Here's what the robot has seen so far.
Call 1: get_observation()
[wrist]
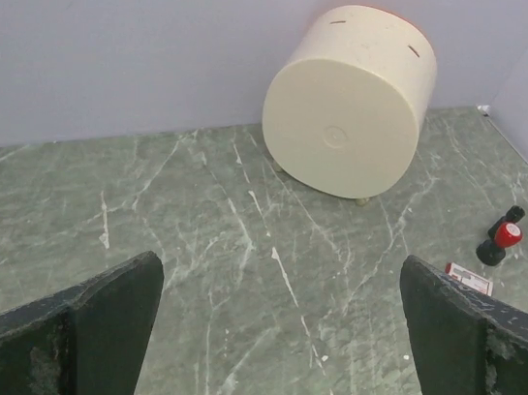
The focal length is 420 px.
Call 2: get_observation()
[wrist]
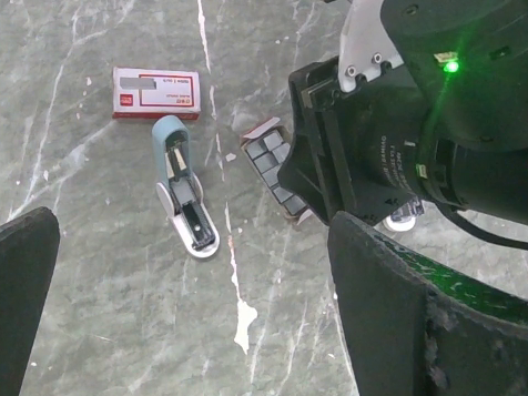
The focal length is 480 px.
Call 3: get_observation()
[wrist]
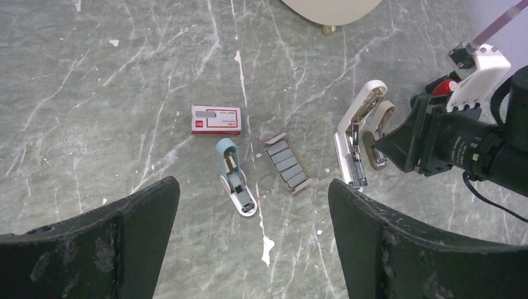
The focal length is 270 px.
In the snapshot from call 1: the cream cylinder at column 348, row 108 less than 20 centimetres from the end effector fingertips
no
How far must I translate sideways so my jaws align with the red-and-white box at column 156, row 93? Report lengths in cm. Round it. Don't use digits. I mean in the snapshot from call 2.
four centimetres left
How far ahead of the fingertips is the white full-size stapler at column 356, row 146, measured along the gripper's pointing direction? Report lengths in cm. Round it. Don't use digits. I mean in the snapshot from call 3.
nineteen centimetres
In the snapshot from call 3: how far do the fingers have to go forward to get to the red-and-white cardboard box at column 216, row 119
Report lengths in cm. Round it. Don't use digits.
nineteen centimetres
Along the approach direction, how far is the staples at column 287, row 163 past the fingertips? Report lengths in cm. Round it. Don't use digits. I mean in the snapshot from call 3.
sixteen centimetres
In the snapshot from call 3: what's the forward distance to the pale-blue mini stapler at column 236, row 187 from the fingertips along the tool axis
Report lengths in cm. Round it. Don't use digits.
eleven centimetres
